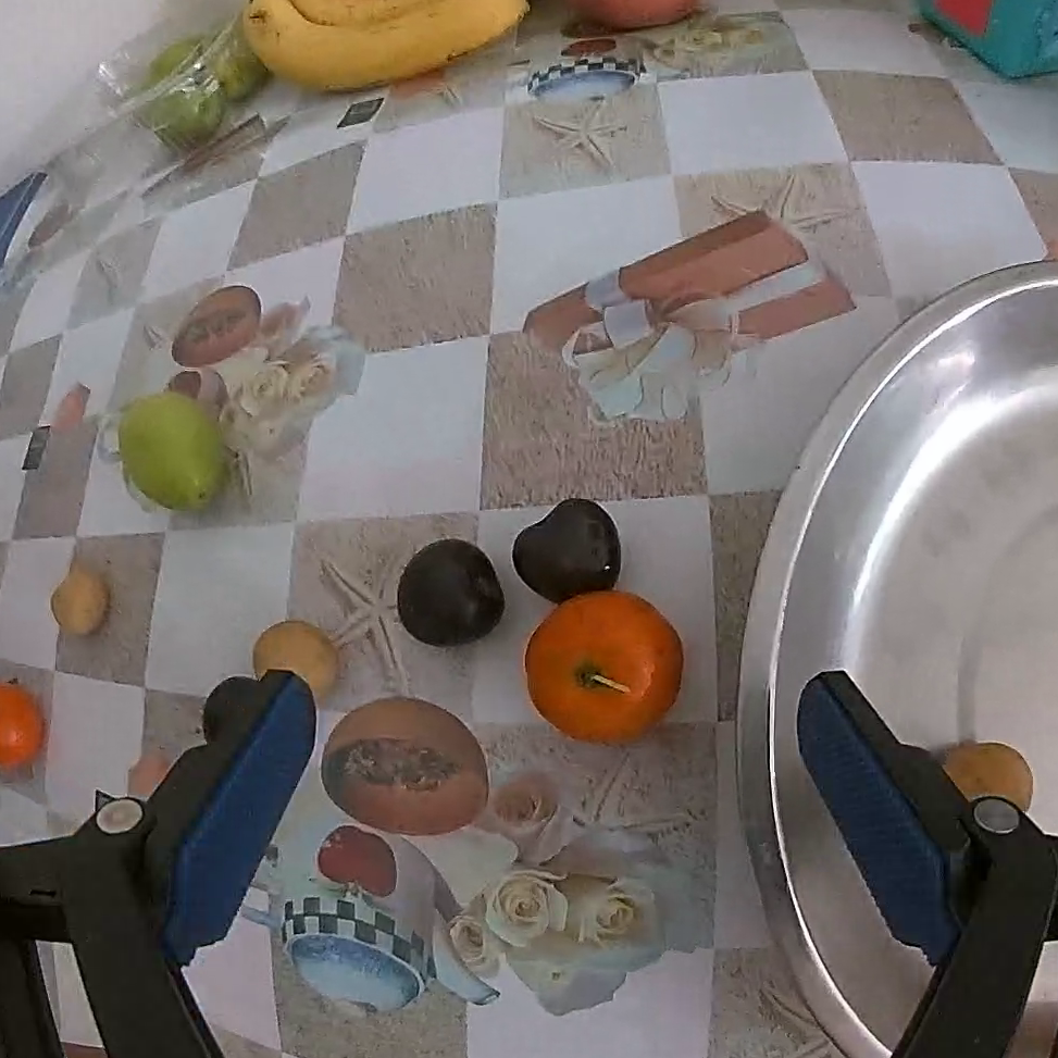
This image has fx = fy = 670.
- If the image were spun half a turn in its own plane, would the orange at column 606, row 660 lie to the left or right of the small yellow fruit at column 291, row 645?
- left
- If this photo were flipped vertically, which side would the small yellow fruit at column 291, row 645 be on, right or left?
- left
